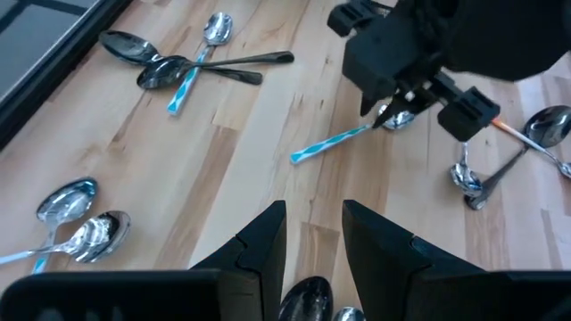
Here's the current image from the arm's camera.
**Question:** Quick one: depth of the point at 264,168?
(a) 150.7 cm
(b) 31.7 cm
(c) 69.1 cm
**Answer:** (b) 31.7 cm

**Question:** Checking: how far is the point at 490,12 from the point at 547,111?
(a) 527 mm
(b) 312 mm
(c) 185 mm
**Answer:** (b) 312 mm

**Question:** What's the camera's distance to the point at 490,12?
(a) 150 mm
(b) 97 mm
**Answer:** (a) 150 mm

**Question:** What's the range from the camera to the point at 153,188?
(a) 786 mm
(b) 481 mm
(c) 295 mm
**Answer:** (c) 295 mm

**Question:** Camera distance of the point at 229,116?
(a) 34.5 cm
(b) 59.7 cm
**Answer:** (a) 34.5 cm

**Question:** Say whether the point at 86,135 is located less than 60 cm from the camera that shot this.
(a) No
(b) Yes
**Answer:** (b) Yes

